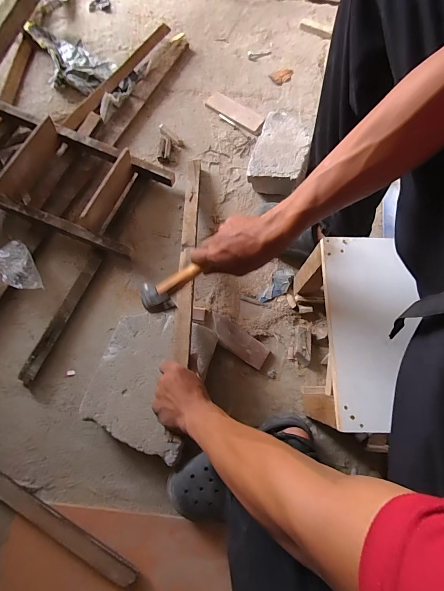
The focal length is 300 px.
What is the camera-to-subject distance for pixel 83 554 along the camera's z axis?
51.6 centimetres

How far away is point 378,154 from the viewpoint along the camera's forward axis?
297 millimetres

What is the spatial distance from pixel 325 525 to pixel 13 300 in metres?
0.732

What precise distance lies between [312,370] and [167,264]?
0.402 metres

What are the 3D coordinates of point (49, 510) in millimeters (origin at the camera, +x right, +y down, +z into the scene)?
(-316, 394, 545)

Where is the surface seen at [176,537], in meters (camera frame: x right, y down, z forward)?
(-0.082, 0.436, 0.536)

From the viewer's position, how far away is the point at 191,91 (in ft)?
2.861

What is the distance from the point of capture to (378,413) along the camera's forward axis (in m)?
0.404

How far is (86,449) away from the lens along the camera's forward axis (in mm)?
590

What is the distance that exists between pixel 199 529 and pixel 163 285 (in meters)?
0.455

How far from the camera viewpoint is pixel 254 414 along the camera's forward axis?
0.608m

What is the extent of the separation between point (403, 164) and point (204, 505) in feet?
1.870

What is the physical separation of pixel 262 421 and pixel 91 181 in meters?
0.693

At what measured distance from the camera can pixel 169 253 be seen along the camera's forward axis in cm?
71.3

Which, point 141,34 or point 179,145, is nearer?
point 179,145

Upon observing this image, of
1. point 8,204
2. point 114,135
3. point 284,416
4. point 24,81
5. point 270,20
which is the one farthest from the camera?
point 270,20

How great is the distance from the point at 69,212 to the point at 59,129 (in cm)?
19.8

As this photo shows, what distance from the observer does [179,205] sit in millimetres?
748

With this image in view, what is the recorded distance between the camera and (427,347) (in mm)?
302

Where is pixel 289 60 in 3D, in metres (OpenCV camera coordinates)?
(0.204, -0.715, 0.903)

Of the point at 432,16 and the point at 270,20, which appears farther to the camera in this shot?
the point at 270,20

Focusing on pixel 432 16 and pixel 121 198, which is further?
pixel 121 198

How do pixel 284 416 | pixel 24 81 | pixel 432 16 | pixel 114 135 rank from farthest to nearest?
1. pixel 24 81
2. pixel 114 135
3. pixel 284 416
4. pixel 432 16
